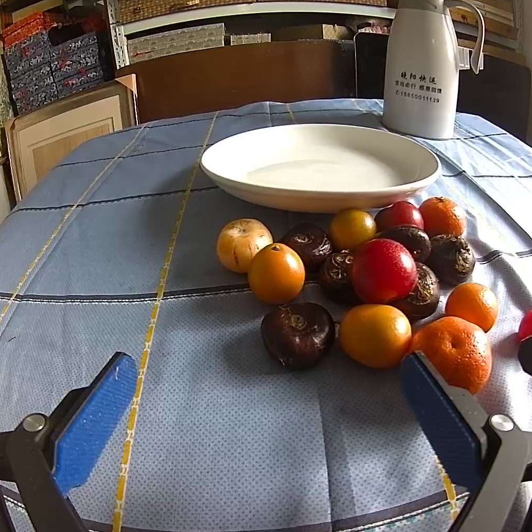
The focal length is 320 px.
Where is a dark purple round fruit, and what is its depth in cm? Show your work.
Location: (297, 333)
Edges: (265, 347), (334, 324)
Span in pixels = √((334 − 265)² + (347 − 324)²) = 73 px
True span ≈ 4.0 cm
Depth = focal length × true span / span in pixels = 320 × 4.0 / 73 = 17.5 cm
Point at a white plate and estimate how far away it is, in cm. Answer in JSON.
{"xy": [299, 168], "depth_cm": 36.9}
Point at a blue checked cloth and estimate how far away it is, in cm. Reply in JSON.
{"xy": [305, 484], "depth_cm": 12.2}
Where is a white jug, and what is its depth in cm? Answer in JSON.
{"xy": [422, 60], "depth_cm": 40.1}
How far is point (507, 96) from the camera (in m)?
1.032
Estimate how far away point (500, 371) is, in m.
0.151
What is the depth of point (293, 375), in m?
0.171
